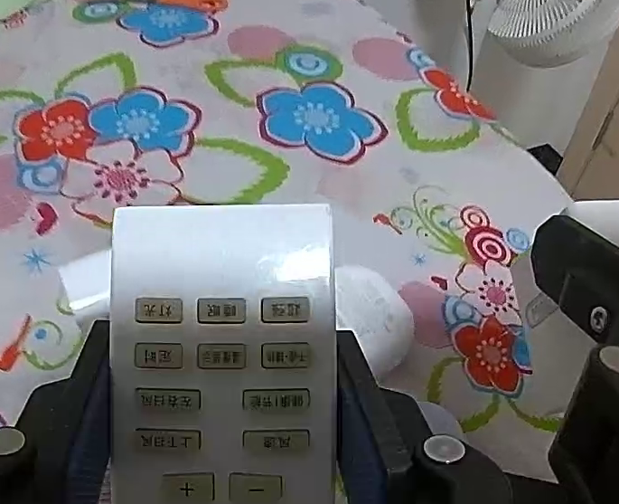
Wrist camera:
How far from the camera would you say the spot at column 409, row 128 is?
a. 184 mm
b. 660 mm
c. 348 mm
c. 348 mm

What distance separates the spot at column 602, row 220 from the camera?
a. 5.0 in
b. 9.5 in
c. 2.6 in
a. 5.0 in

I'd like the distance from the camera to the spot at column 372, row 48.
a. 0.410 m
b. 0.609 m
a. 0.410 m

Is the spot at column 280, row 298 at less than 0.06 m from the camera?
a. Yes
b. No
b. No

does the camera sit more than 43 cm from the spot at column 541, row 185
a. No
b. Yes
a. No

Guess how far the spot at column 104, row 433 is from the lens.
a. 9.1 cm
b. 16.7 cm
a. 9.1 cm

